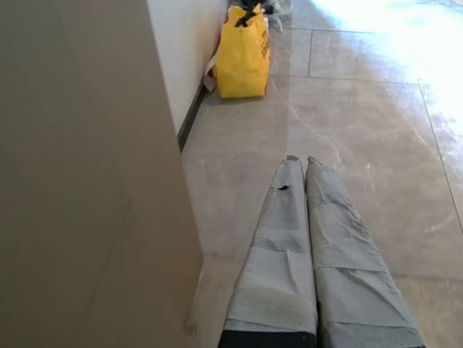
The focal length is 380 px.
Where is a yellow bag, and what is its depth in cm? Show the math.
Location: (242, 57)
Edges: (242, 9), (242, 97)
Apparent span = 97 − 9 = 88 px
Actual span ≈ 30.3 cm
Distance from the camera = focal length × actual span / apparent span = 380 × 30.3 / 88 = 130.8 cm
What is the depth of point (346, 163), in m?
1.121
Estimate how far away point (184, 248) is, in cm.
66.9
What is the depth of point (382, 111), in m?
1.302
